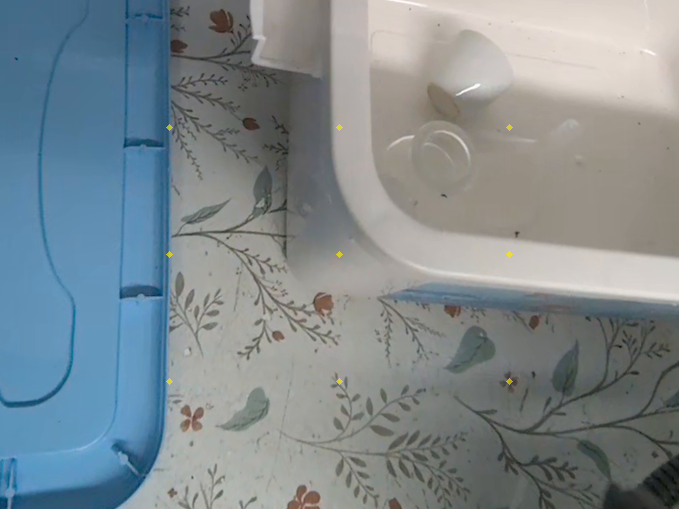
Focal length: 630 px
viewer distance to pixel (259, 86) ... 37 centimetres
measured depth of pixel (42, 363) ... 30 centimetres
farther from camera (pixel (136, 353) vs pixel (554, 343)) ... pixel (554, 343)
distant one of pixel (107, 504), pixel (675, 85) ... pixel (675, 85)
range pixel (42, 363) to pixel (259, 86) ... 18 centimetres
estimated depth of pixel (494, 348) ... 38 centimetres
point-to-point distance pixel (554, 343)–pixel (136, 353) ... 24 centimetres
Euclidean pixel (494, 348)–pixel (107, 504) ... 22 centimetres
